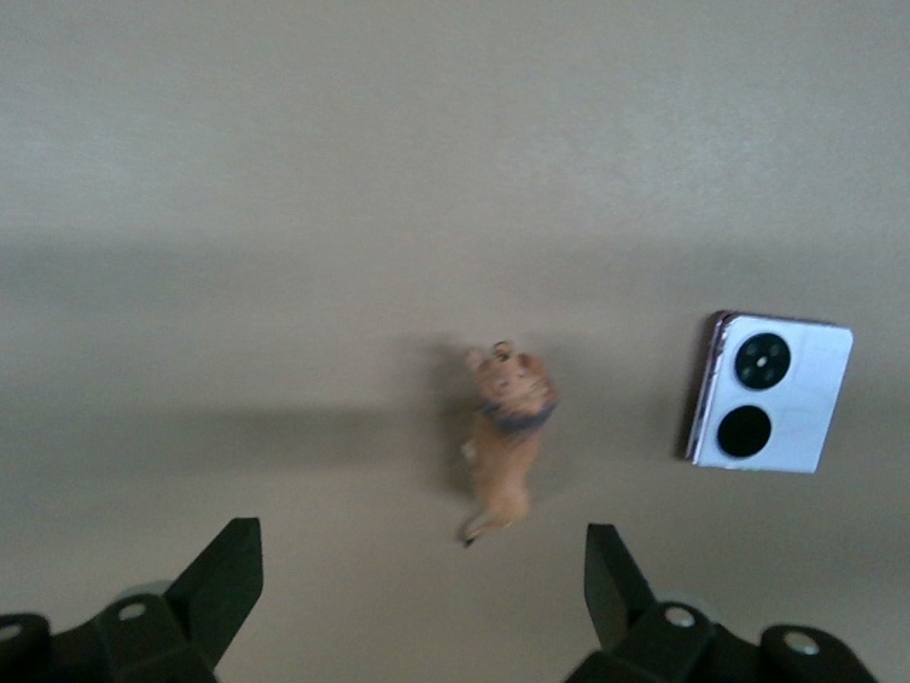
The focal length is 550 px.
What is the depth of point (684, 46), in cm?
26.3
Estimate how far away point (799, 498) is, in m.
0.329
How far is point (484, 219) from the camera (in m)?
0.272
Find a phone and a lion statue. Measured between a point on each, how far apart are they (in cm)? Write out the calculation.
Phone: pixel (771, 413), depth: about 29.7 cm
Lion statue: pixel (504, 441), depth: about 24.1 cm
Offset in the image plane: about 15.0 cm
Depth offset = 29.7 - 24.1 = 5.6 cm
Straight-line distance = sqrt(offset in the image plane^2 + depth offset^2) = sqrt(15.0^2 + 5.6^2) = 16.0 cm
